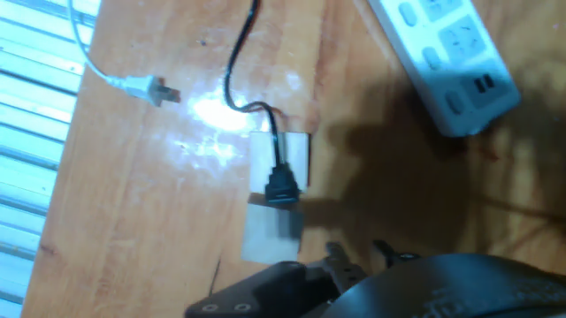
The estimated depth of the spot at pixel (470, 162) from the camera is 0.391m.
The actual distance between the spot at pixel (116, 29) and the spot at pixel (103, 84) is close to 0.051m.
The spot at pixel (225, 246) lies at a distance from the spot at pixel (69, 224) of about 0.149m.
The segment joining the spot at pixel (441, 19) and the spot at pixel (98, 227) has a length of 0.365m.
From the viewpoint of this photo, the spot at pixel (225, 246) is 0.388m away.
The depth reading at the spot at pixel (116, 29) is 0.369m.
